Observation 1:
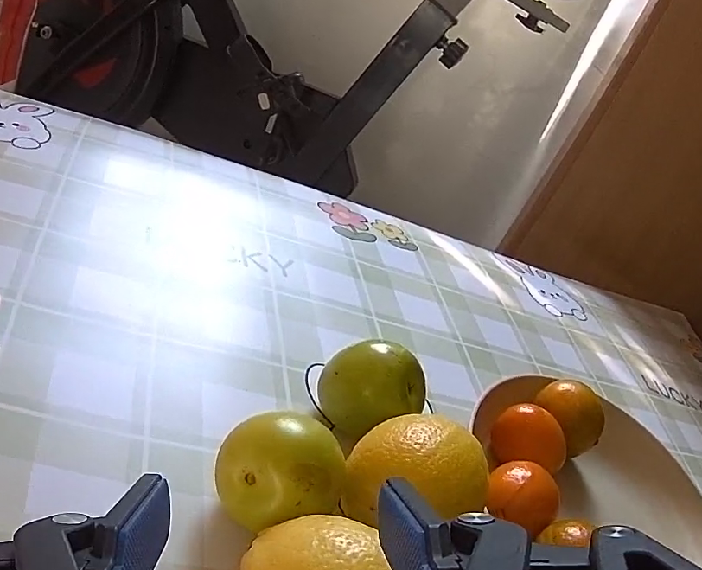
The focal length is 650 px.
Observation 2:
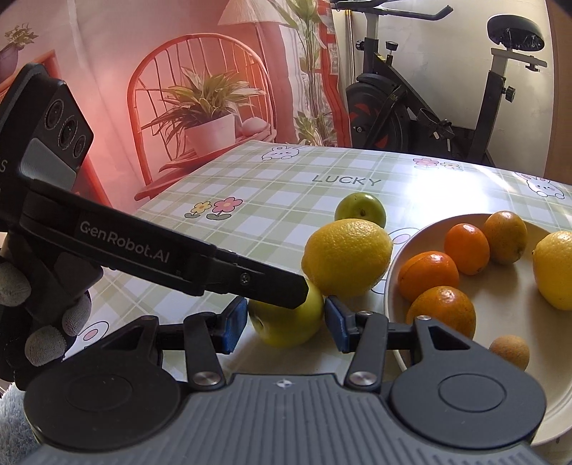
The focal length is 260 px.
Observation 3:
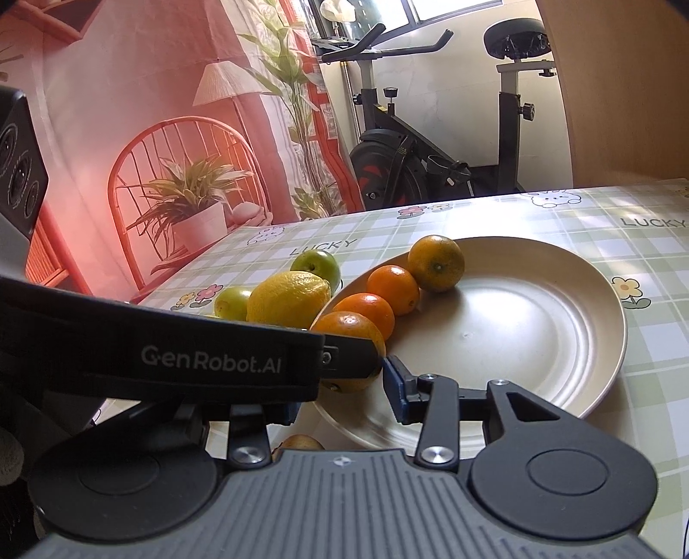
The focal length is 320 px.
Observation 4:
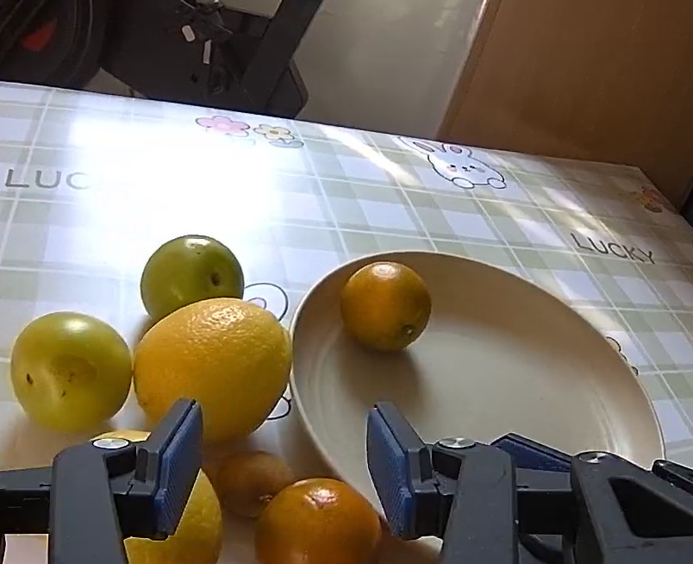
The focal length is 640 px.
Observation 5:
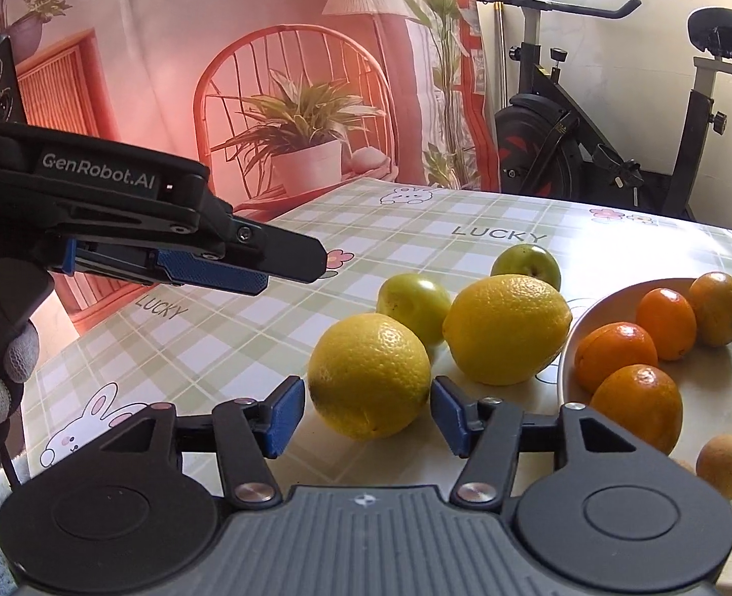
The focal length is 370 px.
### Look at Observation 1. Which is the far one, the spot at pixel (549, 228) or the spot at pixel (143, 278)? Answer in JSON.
{"result": "spot at pixel (549, 228)"}

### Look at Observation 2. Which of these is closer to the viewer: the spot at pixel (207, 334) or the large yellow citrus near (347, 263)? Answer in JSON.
{"result": "spot at pixel (207, 334)"}

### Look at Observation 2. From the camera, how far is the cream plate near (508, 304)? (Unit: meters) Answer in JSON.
{"result_m": 0.138}

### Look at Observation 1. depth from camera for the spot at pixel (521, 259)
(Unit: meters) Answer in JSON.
{"result_m": 0.720}

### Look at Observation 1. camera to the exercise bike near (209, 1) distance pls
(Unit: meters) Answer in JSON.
{"result_m": 0.974}

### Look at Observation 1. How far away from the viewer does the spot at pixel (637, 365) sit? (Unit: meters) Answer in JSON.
{"result_m": 0.496}

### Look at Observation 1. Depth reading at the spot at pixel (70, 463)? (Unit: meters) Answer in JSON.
{"result_m": 0.200}

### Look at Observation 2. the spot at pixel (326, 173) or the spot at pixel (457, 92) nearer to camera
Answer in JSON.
{"result": "spot at pixel (326, 173)"}

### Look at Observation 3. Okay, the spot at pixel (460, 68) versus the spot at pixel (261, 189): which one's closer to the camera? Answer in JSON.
{"result": "spot at pixel (261, 189)"}

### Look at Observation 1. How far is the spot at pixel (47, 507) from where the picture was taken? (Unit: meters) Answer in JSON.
{"result_m": 0.182}

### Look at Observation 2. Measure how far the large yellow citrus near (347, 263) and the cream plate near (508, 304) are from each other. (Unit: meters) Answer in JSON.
{"result_m": 0.131}

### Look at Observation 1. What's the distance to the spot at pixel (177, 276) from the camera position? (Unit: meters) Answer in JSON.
{"result_m": 0.312}

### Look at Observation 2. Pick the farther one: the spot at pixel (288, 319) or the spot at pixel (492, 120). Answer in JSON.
{"result": "spot at pixel (492, 120)"}

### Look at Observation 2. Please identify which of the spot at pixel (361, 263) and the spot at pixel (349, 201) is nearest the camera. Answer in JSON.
{"result": "spot at pixel (361, 263)"}

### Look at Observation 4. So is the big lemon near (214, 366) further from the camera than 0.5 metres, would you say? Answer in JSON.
{"result": false}

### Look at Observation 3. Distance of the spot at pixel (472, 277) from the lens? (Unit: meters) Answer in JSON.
{"result_m": 0.236}

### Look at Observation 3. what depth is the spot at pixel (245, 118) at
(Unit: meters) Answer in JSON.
{"result_m": 0.750}

